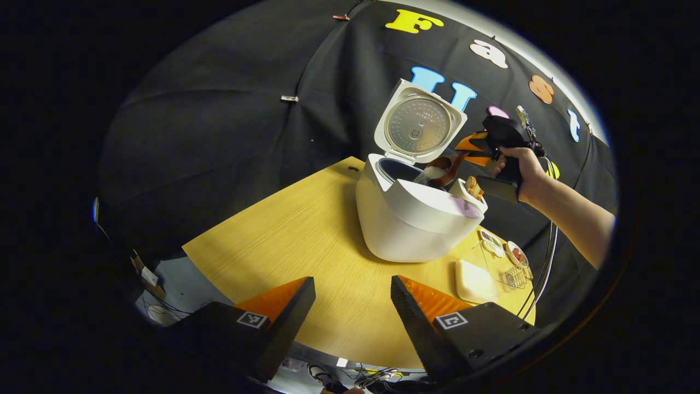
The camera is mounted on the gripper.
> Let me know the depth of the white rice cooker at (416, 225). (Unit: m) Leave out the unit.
0.270
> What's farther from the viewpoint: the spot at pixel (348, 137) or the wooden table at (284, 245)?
spot at pixel (348, 137)
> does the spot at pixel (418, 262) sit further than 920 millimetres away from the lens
No
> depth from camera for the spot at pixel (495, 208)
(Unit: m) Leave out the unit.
0.702
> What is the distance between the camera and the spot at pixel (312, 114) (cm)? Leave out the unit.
76.0
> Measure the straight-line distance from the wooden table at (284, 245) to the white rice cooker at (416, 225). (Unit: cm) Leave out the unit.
23.9
